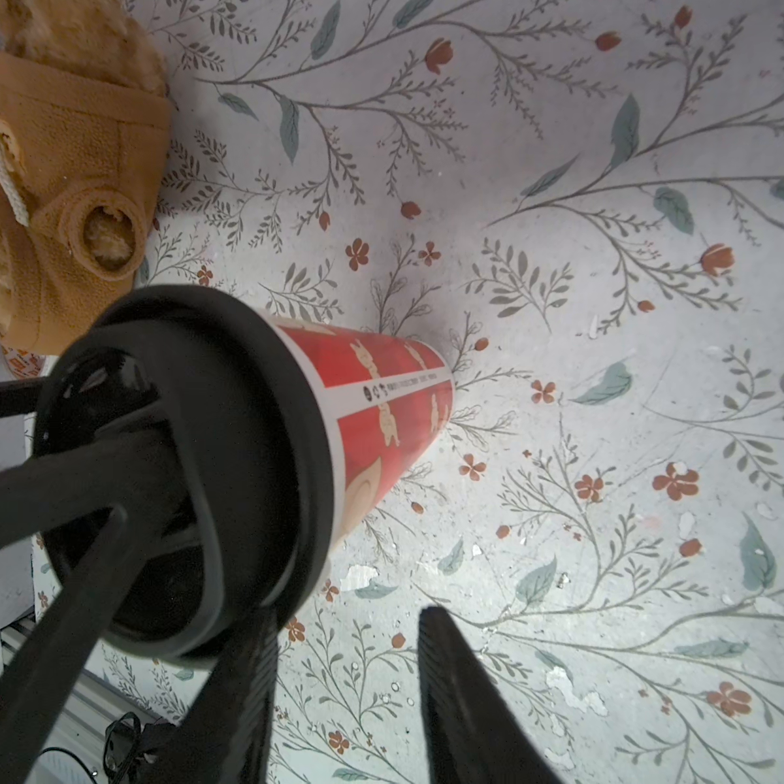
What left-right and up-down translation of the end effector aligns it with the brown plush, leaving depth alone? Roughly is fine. Translate 0.17 m left and 0.13 m up.
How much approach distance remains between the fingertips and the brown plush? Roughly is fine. It's 0.25 m.
